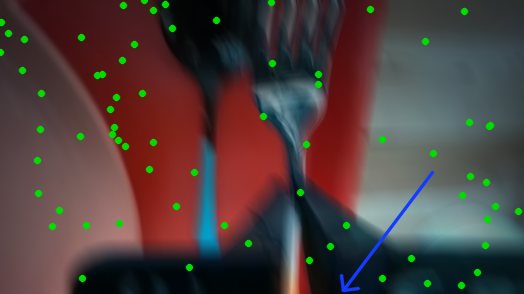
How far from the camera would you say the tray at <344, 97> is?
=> Its depth is about 124 mm.
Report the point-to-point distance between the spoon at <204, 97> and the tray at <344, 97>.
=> approx 65 mm
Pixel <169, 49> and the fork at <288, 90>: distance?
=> Best guess: 54 mm.
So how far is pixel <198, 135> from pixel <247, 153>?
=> Roughly 27 mm.
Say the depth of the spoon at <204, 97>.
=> The spoon at <204, 97> sits about 124 mm away.
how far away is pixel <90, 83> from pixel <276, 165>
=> roughly 96 mm
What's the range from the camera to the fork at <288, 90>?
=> I'd say 103 mm.
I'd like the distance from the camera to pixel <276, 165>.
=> About 145 mm.
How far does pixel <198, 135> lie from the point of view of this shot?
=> Maybe 132 mm.
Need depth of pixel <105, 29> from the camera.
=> It's roughly 110 mm from the lens.
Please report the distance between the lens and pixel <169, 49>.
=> I'd say 113 mm.
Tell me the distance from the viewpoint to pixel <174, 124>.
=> Around 128 mm.
